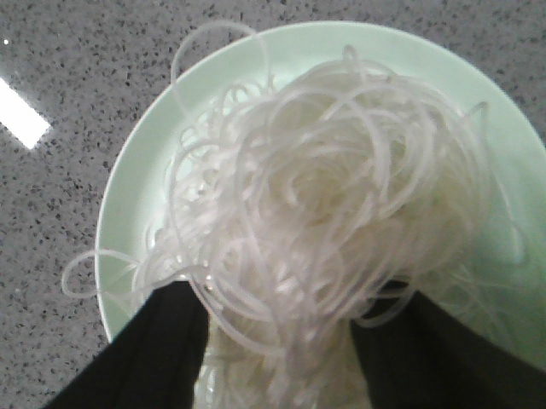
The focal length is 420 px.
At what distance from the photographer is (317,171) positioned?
125mm

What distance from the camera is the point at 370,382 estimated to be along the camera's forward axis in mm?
101

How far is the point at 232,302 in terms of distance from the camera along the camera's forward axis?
4.22 inches

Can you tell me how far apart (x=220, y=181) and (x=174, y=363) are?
0.219 feet

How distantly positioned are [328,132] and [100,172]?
0.12 m

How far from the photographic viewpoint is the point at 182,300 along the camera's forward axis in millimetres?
100

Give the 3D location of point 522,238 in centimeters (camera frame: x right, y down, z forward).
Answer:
(9.5, 1.6, 16.0)

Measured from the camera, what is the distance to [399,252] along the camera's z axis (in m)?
0.12

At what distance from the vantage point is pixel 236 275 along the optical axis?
0.361 feet

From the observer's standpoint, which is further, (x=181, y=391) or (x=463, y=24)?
(x=463, y=24)

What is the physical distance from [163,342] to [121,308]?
0.10m

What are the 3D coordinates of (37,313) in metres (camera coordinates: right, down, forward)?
(-0.108, 0.055, 0.196)

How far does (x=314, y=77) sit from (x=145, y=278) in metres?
0.11

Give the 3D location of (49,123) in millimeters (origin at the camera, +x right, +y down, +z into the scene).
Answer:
(-110, -36, 210)

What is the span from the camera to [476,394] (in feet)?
0.23

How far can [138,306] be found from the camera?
0.18 metres

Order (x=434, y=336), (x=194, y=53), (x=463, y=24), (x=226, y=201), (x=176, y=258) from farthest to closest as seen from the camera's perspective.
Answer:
(x=194, y=53)
(x=463, y=24)
(x=176, y=258)
(x=226, y=201)
(x=434, y=336)

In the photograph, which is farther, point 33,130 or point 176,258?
point 33,130

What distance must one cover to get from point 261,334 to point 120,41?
16.8 centimetres

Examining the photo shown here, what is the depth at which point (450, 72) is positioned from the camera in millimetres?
171

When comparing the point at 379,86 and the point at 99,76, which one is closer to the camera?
the point at 379,86

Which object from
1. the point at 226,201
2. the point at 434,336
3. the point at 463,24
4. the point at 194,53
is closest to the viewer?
the point at 434,336

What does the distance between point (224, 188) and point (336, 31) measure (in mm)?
97
